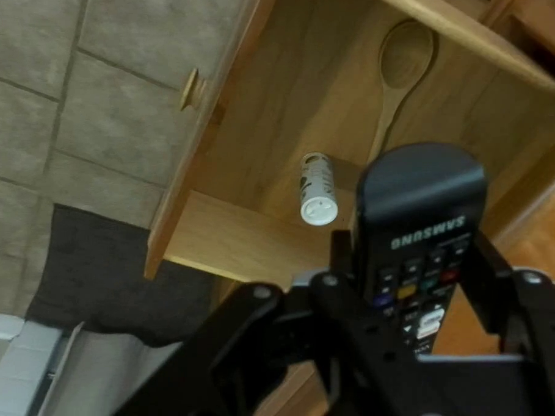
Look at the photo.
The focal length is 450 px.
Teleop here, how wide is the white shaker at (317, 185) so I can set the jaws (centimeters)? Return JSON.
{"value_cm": 4.0}
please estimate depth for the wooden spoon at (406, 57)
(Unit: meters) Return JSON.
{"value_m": 0.481}
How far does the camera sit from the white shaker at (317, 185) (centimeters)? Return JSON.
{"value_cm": 50.1}
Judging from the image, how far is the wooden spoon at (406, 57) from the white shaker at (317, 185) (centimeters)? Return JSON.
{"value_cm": 16.9}
